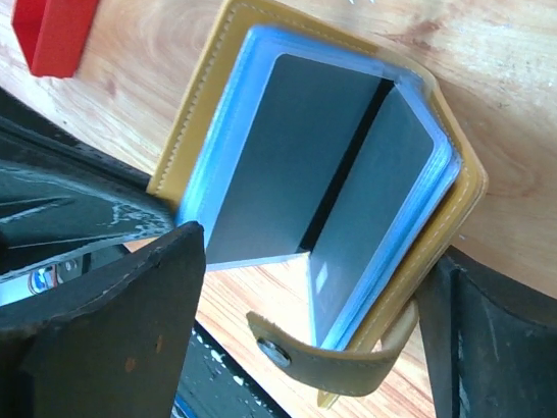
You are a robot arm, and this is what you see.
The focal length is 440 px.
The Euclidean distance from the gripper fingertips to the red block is 293 mm.
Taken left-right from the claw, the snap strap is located 12 mm right.
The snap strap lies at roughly 115 mm from the camera.
